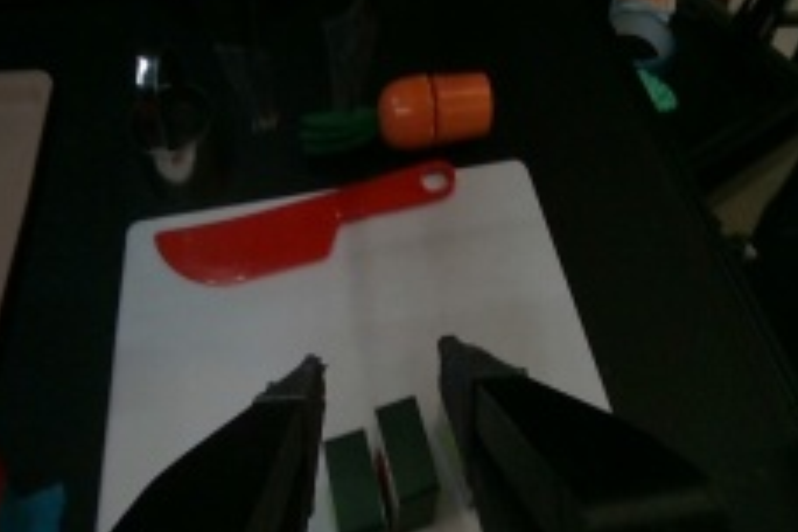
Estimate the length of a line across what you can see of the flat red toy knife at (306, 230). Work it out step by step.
Actual size ≈ 17.3 cm
Opposite edges: (172, 265), (450, 193)
Apparent size = √((450 − 172)² + (265 − 193)²) = 287 px
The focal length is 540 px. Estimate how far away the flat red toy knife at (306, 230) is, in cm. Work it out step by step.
Distance = focal length × actual size / apparent size = 540 × 17.3 / 287 = 32.6 cm
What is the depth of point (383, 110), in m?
0.351
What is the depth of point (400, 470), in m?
0.228
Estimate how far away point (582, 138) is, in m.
0.366
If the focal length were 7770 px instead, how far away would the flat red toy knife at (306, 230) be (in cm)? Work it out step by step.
Distance = focal length × actual size / apparent size = 7770 × 17.3 / 287 = 468.4 cm
